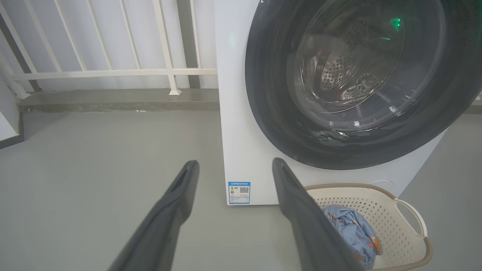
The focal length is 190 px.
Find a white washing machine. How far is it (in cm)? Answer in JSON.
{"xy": [348, 77], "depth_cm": 42.2}
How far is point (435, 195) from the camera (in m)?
0.626
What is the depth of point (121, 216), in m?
0.554
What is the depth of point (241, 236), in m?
0.515
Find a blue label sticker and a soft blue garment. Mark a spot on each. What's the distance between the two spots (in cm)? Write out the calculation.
Blue label sticker: pixel (238, 187), depth ~ 52.7 cm
Soft blue garment: pixel (355, 233), depth ~ 41.2 cm
Gap across the image ~ 27.6 cm
Depth gap = 52.7 - 41.2 = 11.5 cm
Straight-line distance = sqrt(gap across the image**2 + depth gap**2) = sqrt(27.6**2 + 11.5**2) = 29.9 cm
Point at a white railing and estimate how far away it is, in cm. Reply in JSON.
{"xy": [170, 72], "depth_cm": 107.0}
